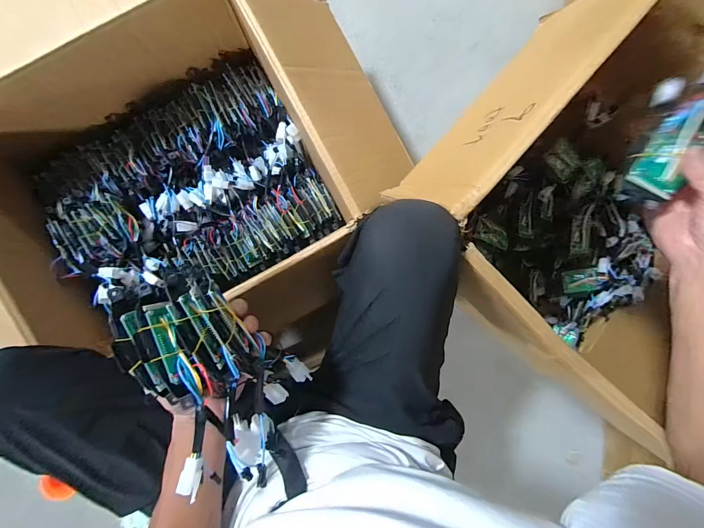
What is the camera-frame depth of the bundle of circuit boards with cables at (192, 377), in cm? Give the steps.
Opposite edges: (192, 285), (192, 501)
Real span across the line of sight: about 23.1 cm
Span in pixels = 501 - 285 = 216 px
Focal length: about 330 px
Distance from the camera = focal length * real span / span in pixels = 330 * 23.1 / 216 = 35.3 cm
